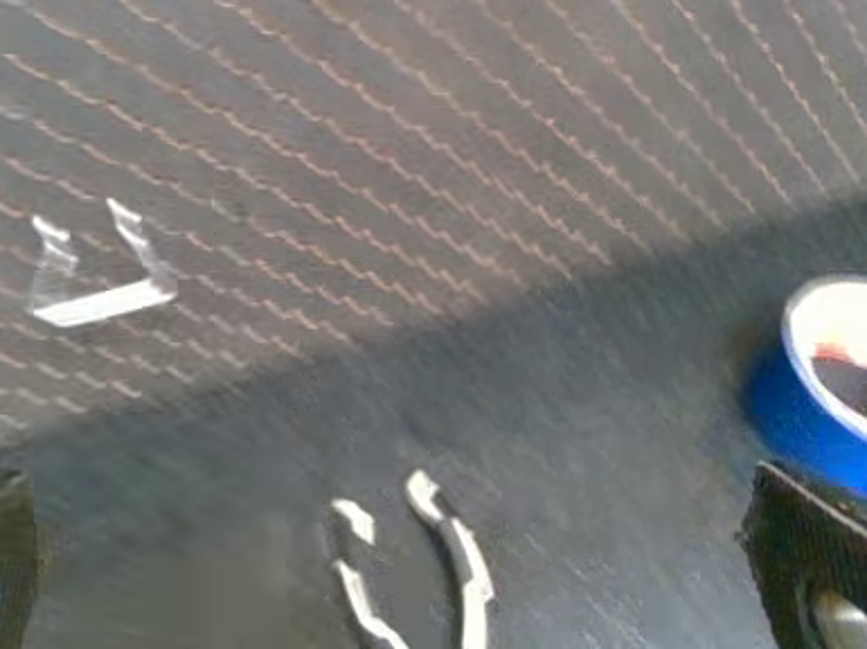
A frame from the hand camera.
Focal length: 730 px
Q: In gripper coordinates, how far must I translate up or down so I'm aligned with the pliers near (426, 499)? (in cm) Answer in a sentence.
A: In the gripper's own frame, the vertical correction needed to align with the pliers near (426, 499) is 18.3 centimetres down.
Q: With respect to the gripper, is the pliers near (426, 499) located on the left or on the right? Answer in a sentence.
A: To center on the pliers near (426, 499), the arm must translate right.
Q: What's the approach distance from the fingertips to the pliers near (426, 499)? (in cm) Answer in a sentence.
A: Moving straight along its axis, the tool tip reaches the level of the pliers near (426, 499) after 18.1 centimetres.
